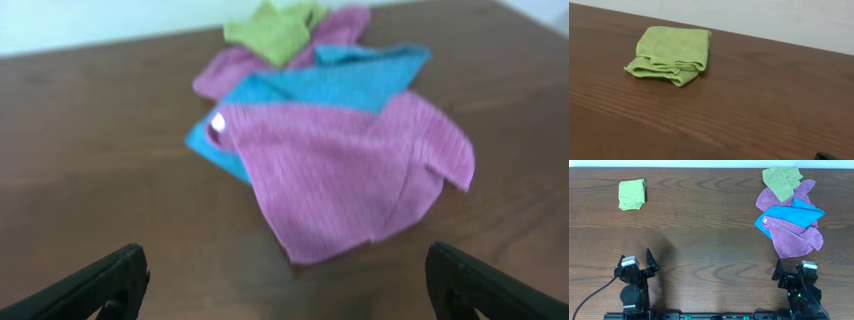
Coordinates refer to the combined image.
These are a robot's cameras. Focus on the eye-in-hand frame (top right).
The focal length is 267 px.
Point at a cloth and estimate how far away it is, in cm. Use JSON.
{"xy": [671, 55], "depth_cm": 44.2}
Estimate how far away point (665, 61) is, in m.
0.43
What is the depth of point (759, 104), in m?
0.40
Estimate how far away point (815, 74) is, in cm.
48.9
